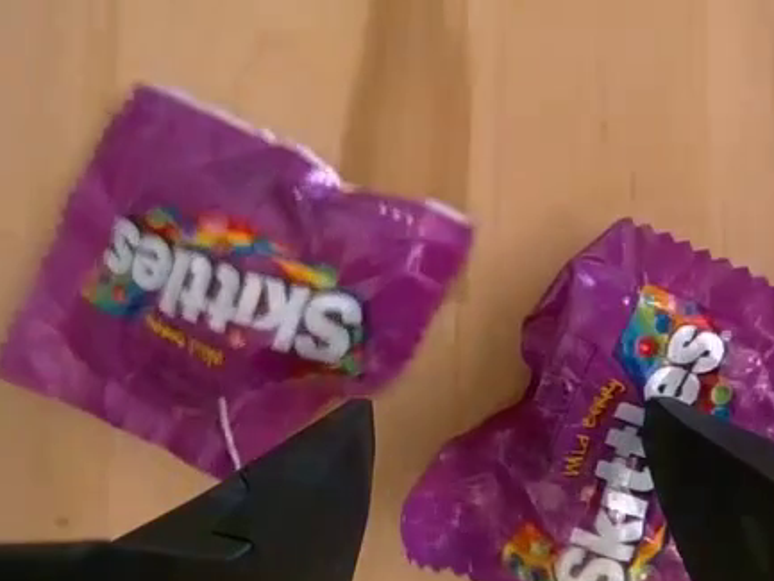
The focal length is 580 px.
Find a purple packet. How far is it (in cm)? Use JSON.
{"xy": [242, 285], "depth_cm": 11.7}
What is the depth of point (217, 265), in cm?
11.7
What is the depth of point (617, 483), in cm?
11.0
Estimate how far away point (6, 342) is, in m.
0.13
